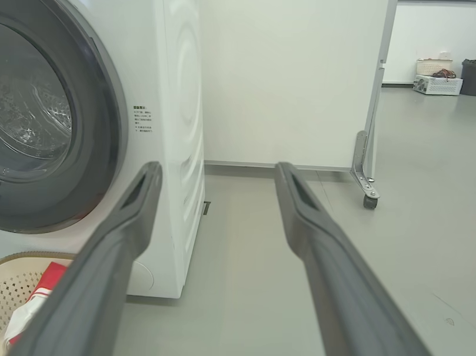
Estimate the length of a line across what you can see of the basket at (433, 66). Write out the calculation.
Real size ≈ 36.2 cm
Endpoints: (417, 66), (451, 67)
Size in the image = √((451 − 417)² + (67 − 66)²) = 34 px
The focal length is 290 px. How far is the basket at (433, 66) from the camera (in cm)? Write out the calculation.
Distance from the camera = focal length × real size / size in the image = 290 × 36.2 / 34 = 308.8 cm
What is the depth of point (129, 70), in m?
0.47
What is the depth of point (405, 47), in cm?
307.7
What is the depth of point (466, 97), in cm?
278.3
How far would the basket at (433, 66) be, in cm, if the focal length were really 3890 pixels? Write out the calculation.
Distance from the camera = focal length × real size / size in the image = 3890 × 36.2 / 34 = 4141.7 cm
